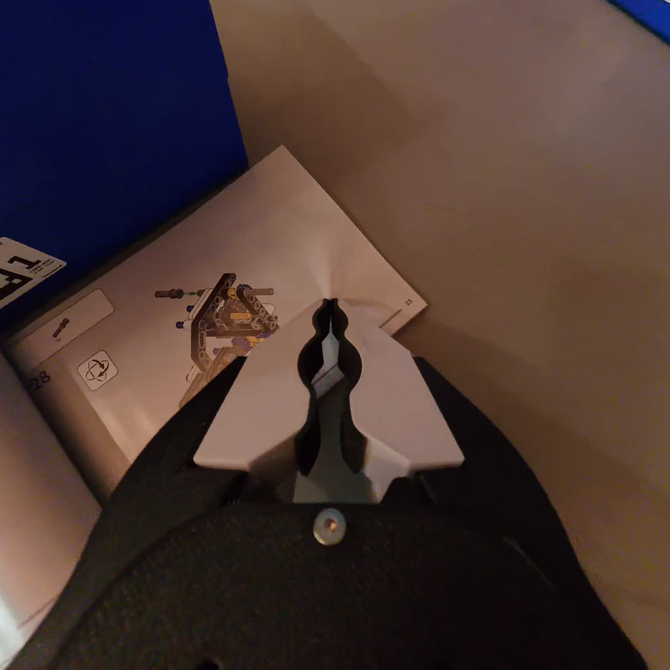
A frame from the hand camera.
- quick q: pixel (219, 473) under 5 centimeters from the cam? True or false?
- False.
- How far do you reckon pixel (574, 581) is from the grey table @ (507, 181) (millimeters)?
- It comes to 194 millimeters.
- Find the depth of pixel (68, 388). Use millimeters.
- 143 millimeters or so.
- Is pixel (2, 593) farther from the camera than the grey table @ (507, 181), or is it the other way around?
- The grey table @ (507, 181) is farther.
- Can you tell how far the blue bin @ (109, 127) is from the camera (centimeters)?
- Looks like 10.6 centimeters.
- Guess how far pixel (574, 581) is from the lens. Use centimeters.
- Roughly 4.7 centimeters from the viewpoint.
